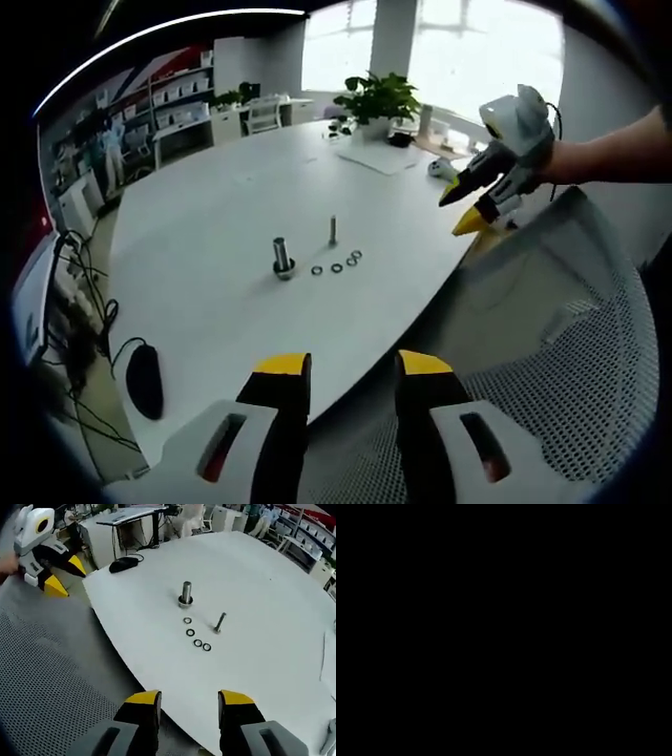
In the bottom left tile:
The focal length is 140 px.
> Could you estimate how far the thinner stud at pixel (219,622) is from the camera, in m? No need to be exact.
0.27 metres.
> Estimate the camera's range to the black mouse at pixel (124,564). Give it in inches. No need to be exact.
17 inches.
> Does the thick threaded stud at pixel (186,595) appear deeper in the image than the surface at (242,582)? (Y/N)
N.
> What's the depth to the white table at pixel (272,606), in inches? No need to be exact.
13 inches.
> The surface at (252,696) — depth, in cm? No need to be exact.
21 centimetres.
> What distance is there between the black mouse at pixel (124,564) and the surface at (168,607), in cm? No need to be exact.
26 centimetres.
